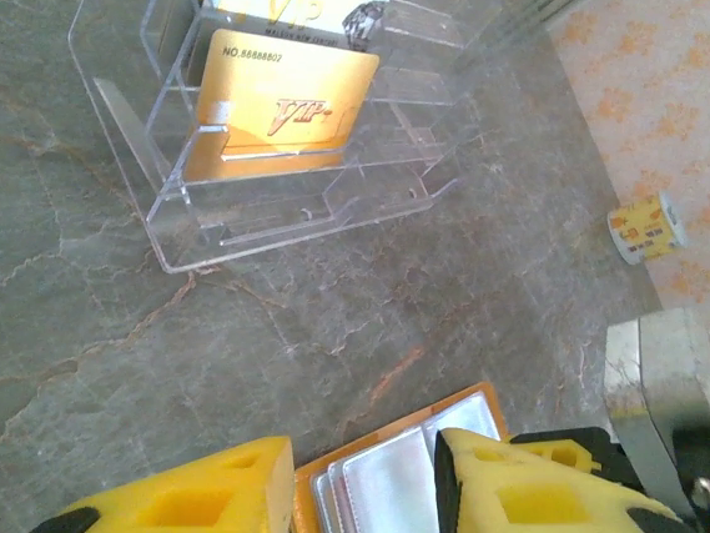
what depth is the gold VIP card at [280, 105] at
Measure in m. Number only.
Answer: 0.186
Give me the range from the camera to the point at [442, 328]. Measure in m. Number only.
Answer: 0.294
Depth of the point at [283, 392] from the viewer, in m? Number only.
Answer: 0.204
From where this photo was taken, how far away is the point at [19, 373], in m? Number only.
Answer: 0.144
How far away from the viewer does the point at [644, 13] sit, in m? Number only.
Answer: 0.708
